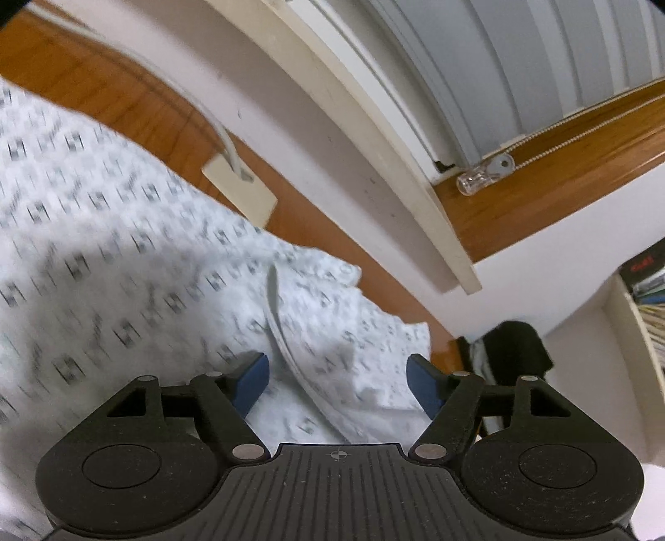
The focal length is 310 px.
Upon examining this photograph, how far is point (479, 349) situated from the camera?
0.70 m

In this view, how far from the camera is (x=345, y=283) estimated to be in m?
0.27

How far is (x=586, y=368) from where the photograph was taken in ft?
2.34

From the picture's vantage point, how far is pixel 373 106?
0.986 feet

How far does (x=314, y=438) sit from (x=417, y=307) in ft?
1.22

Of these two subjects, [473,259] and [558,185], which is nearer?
[558,185]

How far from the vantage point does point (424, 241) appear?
1.364 ft

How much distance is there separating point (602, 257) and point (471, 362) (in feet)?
1.30

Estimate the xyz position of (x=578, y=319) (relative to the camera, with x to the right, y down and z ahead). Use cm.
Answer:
(73.4, 10.2, 77.2)

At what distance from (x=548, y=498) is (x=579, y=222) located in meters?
0.55

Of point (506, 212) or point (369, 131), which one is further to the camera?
point (506, 212)

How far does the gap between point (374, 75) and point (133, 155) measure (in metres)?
0.29

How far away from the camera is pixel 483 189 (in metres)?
0.39

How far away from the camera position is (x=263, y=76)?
0.22 m

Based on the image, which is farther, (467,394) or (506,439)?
(467,394)

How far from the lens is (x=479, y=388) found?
93mm

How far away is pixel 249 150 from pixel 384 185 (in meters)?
0.15

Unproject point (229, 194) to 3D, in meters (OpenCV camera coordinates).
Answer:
(-0.086, -0.071, 0.223)

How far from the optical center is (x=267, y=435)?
0.15 meters

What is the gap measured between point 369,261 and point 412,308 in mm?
130

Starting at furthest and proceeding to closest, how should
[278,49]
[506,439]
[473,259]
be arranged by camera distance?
[473,259] > [278,49] > [506,439]

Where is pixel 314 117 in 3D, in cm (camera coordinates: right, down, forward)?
(-2.6, -15.5, 25.9)

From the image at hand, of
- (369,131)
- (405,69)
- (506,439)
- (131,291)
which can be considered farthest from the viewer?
(405,69)
